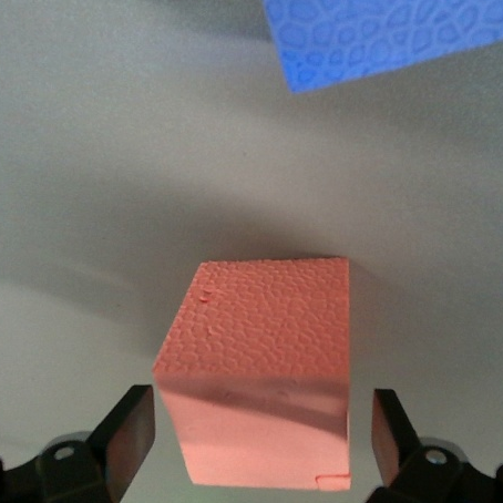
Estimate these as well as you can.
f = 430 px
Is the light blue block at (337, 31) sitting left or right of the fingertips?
Right

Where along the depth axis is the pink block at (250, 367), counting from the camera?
127 mm

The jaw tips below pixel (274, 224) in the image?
Yes

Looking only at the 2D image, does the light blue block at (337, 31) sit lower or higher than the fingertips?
Higher

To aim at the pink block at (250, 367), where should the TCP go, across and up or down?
Left by 1 mm, then up by 32 mm

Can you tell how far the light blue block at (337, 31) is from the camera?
74 mm

